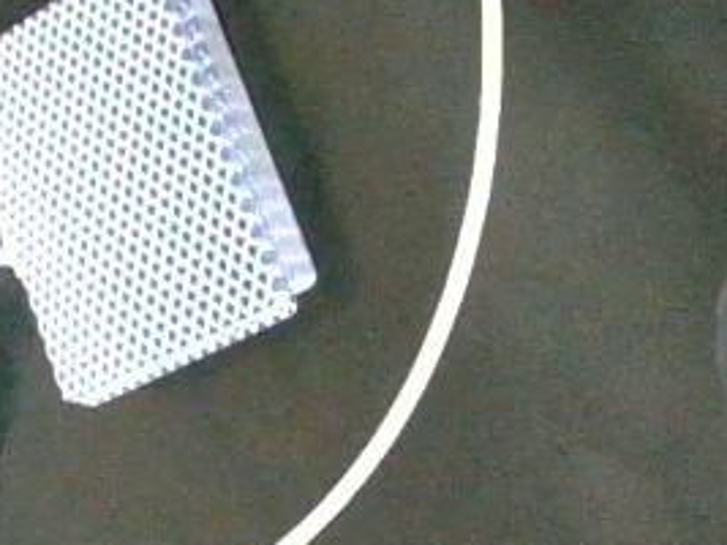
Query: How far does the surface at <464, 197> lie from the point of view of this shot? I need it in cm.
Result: 25.2cm
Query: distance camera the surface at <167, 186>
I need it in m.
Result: 0.266m
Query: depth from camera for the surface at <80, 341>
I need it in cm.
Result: 27.6cm
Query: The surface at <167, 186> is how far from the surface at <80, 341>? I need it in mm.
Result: 43mm
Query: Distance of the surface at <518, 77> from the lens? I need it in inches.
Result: 9.6in
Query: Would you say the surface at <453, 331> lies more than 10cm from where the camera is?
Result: yes
